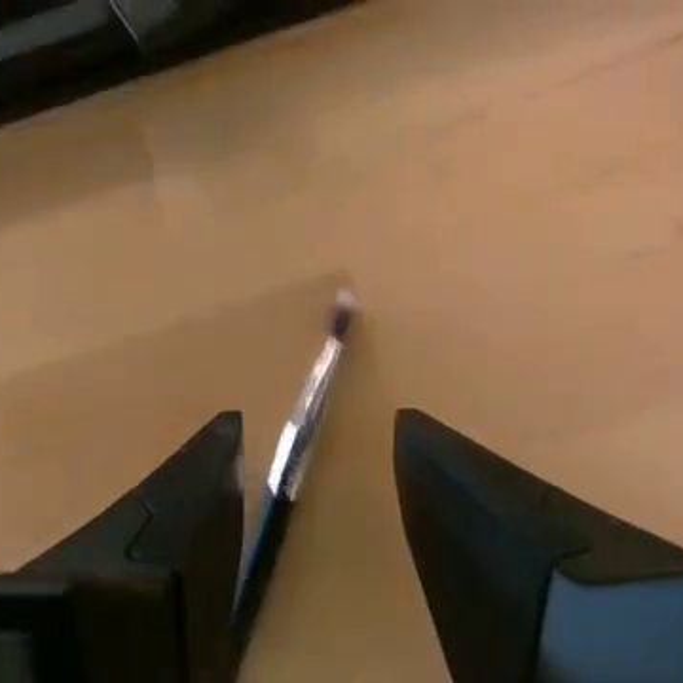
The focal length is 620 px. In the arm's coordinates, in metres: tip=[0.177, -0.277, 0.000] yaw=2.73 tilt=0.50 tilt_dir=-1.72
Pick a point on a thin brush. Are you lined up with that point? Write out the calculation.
Thin brush: at (304, 422)
Where the gripper would land: (335, 440)
Error right in the image ≈ -0.006 m
Error up in the image ≈ 0.004 m
Image right, in the arm's axes = (cos(yaw), sin(yaw)) = (cos(2.73), sin(2.73)) = (-0.916, 0.400)
Image up, in the arm's axes = (-sin(yaw), cos(yaw)) = (-0.400, -0.916)
Move = error right × image right + error up × image up = -0.006 × (-0.916, 0.400) + 0.004 × (-0.400, -0.916) = (0.004, -0.006) m
New position = tip + move = (0.177, -0.277) + (0.004, -0.006) = (0.181, -0.283) m
Distance to move = √(0.004² + (-0.006)²) = 0.007 m
Lined up (within 0.02 m)? 0.007 < 0.02, so yes
